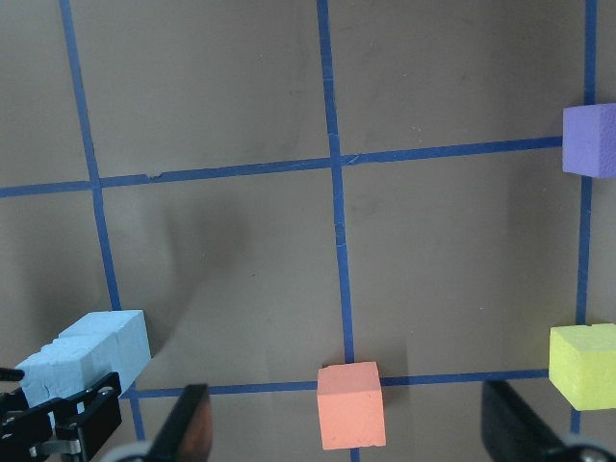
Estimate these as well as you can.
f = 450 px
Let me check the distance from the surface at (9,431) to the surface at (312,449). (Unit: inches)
12.3 inches
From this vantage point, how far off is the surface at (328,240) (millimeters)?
453 millimeters
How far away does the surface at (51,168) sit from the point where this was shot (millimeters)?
457 millimeters
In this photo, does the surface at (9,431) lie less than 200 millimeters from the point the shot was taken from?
no
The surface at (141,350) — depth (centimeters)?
47.0 centimeters
